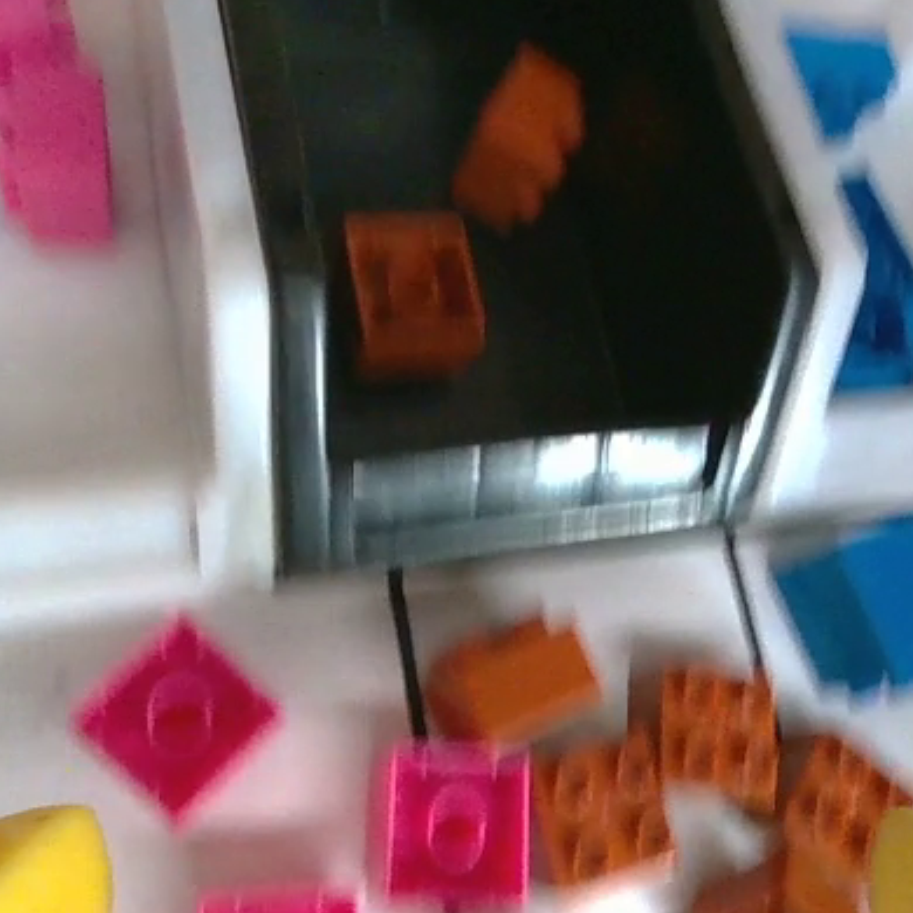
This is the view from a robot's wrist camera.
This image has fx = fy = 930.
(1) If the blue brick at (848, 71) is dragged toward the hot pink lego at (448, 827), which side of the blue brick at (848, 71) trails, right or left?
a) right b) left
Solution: a
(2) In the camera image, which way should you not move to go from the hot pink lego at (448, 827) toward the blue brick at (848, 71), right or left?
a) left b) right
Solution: a
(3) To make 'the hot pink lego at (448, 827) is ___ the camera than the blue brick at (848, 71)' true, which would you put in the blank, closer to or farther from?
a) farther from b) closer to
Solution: b
